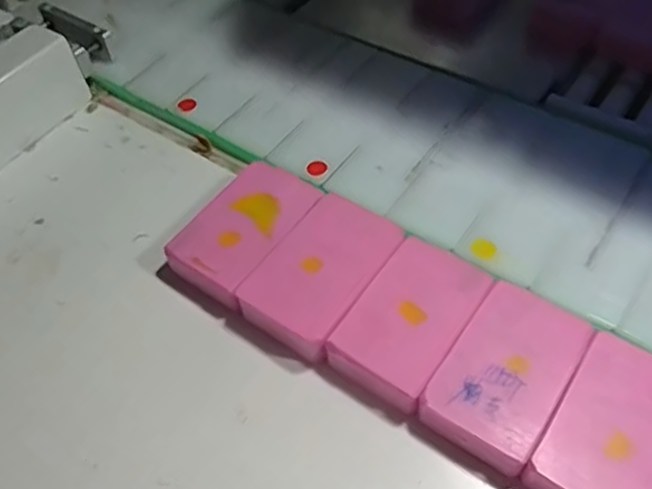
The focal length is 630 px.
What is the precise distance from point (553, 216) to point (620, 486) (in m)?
0.129

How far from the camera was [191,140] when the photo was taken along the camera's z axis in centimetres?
36.5

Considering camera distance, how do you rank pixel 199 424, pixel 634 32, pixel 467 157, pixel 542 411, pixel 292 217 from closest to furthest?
pixel 542 411, pixel 199 424, pixel 292 217, pixel 467 157, pixel 634 32

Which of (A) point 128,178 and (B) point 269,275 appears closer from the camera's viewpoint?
(B) point 269,275

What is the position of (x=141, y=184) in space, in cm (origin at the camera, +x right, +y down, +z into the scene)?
(-10.0, -3.3, 34.3)

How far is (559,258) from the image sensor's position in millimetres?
288

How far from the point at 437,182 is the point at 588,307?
0.095m

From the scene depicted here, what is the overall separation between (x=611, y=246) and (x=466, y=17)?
0.205 metres

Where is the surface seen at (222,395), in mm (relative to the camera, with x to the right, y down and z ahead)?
(-44, 64, 267)

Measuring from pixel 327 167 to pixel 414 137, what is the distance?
51 mm

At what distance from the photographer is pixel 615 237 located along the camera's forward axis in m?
0.291

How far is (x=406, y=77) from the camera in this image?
37.5 centimetres

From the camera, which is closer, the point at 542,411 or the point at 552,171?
the point at 542,411

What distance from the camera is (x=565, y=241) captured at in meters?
0.293

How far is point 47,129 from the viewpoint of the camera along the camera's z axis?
0.377 meters

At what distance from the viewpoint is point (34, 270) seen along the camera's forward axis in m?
0.314

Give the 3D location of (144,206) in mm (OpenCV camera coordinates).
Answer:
(-95, -20, 331)

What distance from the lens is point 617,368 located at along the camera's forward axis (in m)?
0.241

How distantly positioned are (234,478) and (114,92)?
25.8 cm

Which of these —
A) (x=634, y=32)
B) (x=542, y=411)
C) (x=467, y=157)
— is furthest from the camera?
(x=634, y=32)

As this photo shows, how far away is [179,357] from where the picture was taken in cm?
27.6

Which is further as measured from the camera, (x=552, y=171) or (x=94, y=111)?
(x=94, y=111)

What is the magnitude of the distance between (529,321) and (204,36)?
0.924ft
